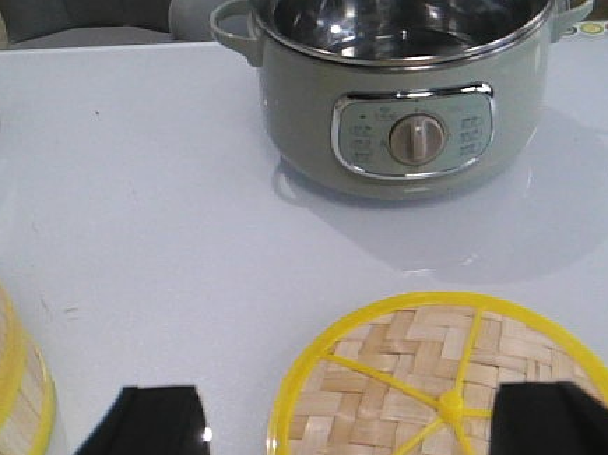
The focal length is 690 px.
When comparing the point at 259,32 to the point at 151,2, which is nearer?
the point at 259,32

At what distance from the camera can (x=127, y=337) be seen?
1.664 feet

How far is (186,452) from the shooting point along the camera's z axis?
3.90 inches

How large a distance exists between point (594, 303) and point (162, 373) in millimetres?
312

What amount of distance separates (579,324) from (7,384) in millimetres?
374

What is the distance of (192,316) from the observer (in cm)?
51.7

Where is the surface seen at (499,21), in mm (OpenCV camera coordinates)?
(146, -153, 514)

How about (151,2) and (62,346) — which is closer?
(62,346)

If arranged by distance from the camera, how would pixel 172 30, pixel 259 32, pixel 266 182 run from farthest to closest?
pixel 172 30 → pixel 266 182 → pixel 259 32

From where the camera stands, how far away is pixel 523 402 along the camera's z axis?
0.337 feet

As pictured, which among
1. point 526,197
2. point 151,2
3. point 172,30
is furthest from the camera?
point 151,2

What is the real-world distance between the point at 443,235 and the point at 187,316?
0.213 m

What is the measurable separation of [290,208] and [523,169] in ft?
0.686

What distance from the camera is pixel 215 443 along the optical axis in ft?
1.443

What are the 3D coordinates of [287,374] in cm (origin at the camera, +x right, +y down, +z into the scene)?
(-1.1, 9.7, 45.0)

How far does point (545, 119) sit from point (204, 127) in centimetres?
33.1

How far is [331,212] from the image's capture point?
586 mm

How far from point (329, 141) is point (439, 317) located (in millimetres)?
163

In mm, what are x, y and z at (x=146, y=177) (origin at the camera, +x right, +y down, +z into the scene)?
(-145, -45, 642)

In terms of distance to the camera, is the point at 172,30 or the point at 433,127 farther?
the point at 172,30

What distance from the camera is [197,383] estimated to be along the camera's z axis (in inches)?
18.67

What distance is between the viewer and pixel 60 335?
514 mm

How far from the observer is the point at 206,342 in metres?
0.498
